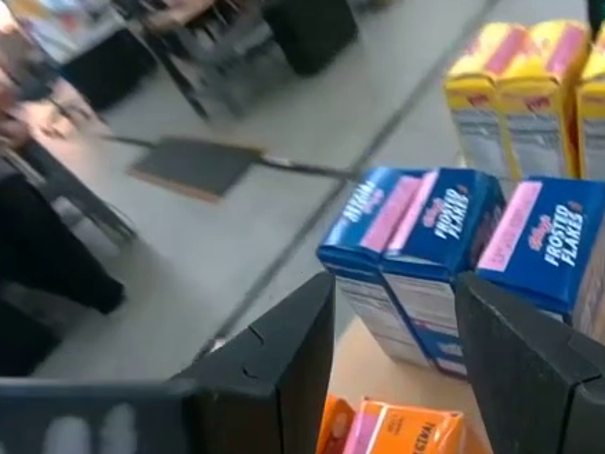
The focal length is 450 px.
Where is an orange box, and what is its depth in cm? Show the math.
Location: (399, 432)
Opposite edges: (351, 429), (471, 429)
Size in the image = 471 − 351 = 120 px
Actual size ≈ 4.4 cm
Depth = focal length × actual size ÷ size in the image = 450 × 4.4 ÷ 120 = 16.5 cm
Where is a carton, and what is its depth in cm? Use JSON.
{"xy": [362, 231], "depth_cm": 23.8}
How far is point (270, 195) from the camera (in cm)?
249.8
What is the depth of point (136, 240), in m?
2.772
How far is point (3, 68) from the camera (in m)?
4.023
